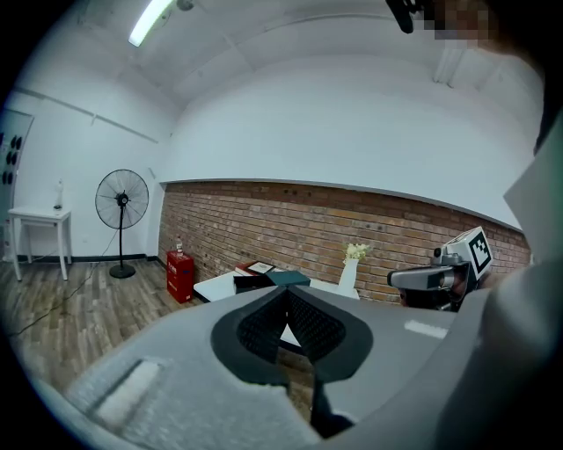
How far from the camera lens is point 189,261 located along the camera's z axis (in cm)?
129.2

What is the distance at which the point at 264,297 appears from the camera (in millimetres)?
82

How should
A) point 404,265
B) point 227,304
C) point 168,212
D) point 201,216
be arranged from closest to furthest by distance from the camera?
point 227,304
point 404,265
point 201,216
point 168,212

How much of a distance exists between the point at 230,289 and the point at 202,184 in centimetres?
139.5

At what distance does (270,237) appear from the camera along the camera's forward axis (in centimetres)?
108.0

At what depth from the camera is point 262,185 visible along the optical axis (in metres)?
1.144

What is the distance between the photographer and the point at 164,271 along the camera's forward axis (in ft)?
5.581

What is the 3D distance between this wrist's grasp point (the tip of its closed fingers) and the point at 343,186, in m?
0.850

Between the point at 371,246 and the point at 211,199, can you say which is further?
the point at 211,199

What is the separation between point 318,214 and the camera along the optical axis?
953mm

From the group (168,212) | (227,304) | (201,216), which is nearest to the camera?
(227,304)

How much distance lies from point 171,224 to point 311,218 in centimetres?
209.2

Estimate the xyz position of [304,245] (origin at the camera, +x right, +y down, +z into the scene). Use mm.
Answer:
(162, 172, 973)

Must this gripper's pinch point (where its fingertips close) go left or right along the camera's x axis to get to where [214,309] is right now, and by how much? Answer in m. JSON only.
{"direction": "left", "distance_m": 0.046}

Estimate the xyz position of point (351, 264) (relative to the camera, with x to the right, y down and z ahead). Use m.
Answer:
(0.408, 0.254, 0.723)

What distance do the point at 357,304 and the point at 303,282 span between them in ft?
2.346

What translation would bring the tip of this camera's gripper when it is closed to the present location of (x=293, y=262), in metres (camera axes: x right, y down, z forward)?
(0.071, 0.253, 0.885)

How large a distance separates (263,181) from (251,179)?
0.356 ft

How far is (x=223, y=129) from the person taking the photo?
1215mm

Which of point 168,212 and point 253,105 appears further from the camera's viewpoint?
point 168,212

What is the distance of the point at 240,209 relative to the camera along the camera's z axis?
3.985 feet

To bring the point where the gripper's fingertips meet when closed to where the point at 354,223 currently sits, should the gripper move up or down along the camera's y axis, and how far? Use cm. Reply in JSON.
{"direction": "up", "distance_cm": 4.6}

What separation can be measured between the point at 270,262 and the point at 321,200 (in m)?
0.633

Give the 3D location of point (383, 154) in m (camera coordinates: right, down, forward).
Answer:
(0.643, -0.437, 0.673)

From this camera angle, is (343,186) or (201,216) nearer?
(343,186)

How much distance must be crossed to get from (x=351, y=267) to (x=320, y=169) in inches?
25.66

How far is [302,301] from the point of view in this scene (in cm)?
8.0
